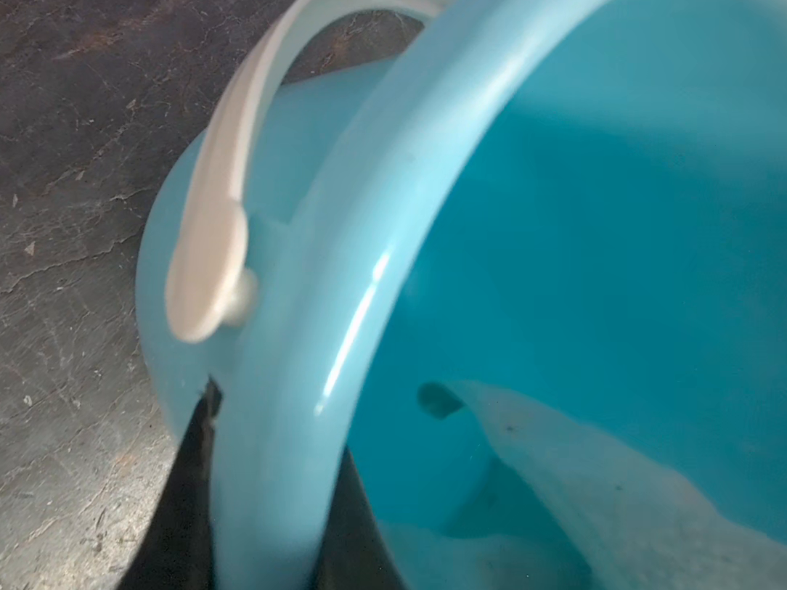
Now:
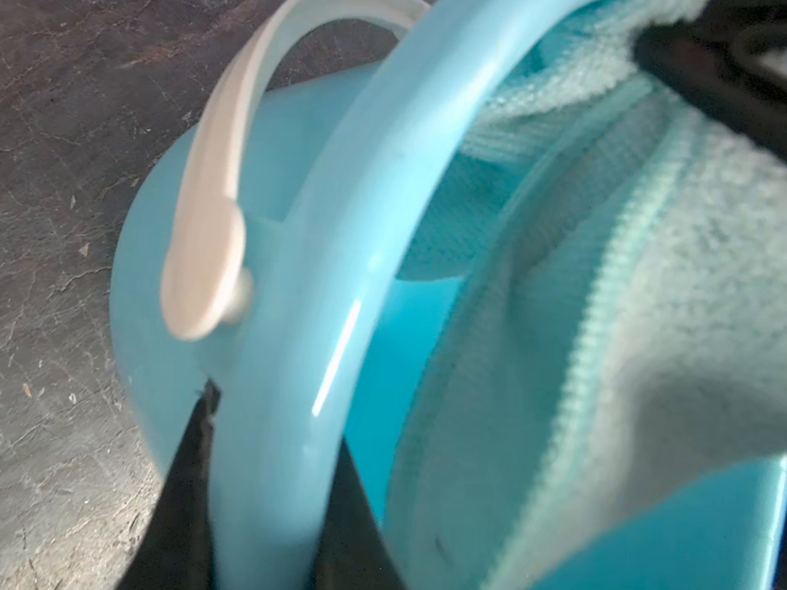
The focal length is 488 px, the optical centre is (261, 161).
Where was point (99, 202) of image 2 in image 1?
[42, 199]
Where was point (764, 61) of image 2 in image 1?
moved
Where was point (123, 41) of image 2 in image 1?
[58, 31]
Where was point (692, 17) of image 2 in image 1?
moved
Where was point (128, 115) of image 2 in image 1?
[69, 106]
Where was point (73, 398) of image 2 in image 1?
[28, 400]
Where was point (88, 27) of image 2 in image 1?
[19, 18]
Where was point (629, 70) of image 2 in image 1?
moved
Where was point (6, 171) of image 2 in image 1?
out of view
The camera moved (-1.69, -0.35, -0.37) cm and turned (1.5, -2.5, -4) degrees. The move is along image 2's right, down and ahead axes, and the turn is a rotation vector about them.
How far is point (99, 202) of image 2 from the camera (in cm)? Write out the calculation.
In image 1: (42, 199)
Lens distortion: small
Corrected for the turn = (42, 199) rotated by (-1.5, 2.5, 4) degrees = (64, 197)
Disparity in x = 64 - 99 = -35 px
Pixels from centre = 64 - 261 = -197 px
Depth = (focal length · move right - pixels from centre · move ahead) / disparity = (488 · (-1.69) - (-197) · (-0.37)) / (-35) = (-824.72 - 72.89) / (-35) = -897.61 / (-35) = 25.6 cm
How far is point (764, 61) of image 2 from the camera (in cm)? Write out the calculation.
In image 1: it moved, so can't triangulate
Depth by eye ≈ 8.6 cm
